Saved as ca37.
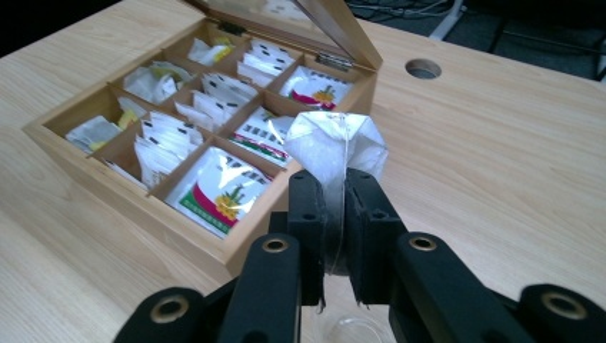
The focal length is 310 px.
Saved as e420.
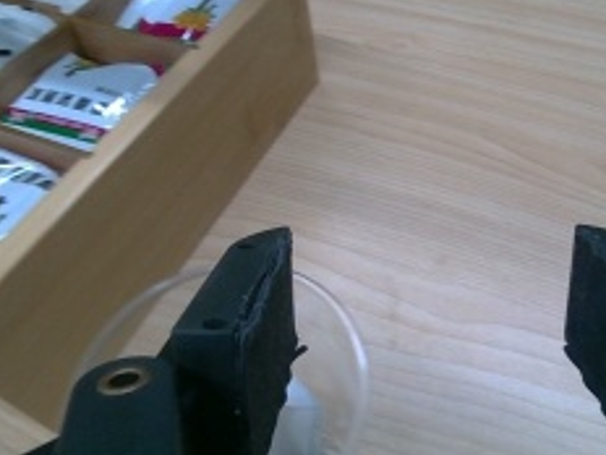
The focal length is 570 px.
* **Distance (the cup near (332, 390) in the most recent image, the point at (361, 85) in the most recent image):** 19.0 centimeters.
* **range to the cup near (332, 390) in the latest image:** 22.7 centimeters.
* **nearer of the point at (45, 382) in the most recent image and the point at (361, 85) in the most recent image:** The point at (45, 382) in the most recent image.
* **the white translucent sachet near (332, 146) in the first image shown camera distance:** 9.6 centimeters.
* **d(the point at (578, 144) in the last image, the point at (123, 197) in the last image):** 22.5 centimeters.
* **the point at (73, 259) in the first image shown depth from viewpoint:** 26.9 centimeters.
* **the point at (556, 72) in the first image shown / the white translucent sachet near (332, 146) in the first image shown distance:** 49.1 centimeters.
